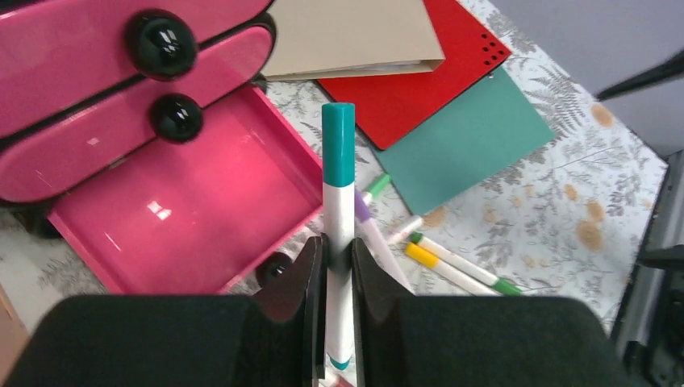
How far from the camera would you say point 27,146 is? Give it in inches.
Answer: Roughly 6.1 inches.
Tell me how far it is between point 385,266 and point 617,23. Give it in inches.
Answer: Roughly 21.2 inches.
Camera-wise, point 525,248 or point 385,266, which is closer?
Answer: Point 385,266.
